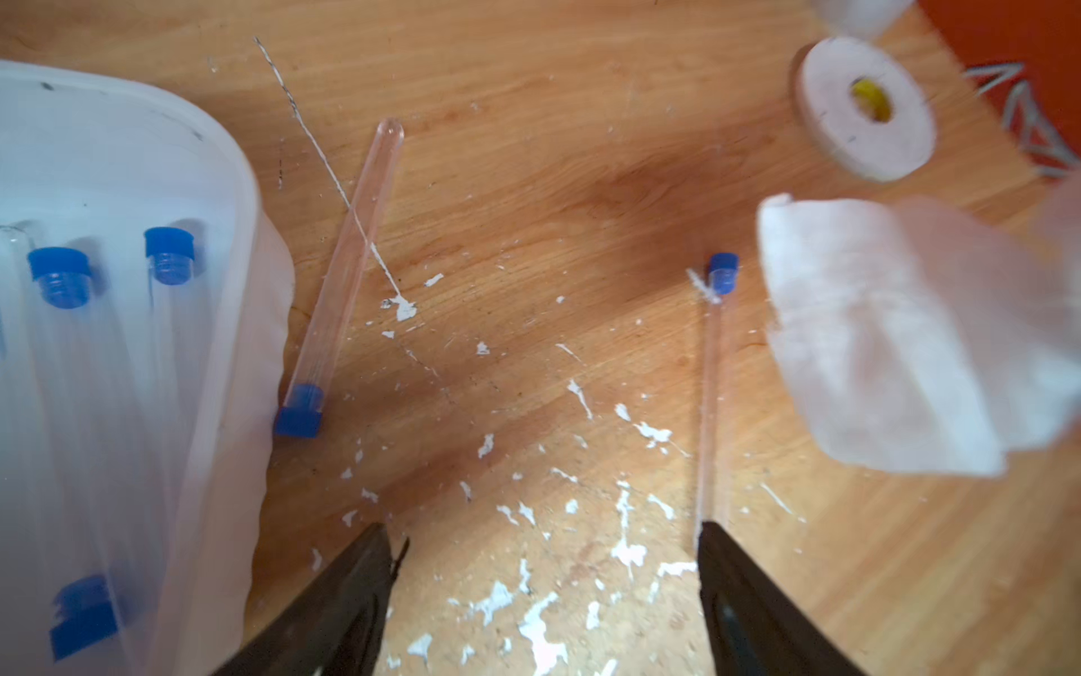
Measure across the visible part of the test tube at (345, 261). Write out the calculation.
True size ~ 16.8 cm
Edges: (294, 436), (388, 119)
Size in the image = sqrt((388 - 294)**2 + (436 - 119)**2) = 331 px
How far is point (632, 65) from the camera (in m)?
0.274
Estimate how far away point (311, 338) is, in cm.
18.0
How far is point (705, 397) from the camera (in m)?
0.214
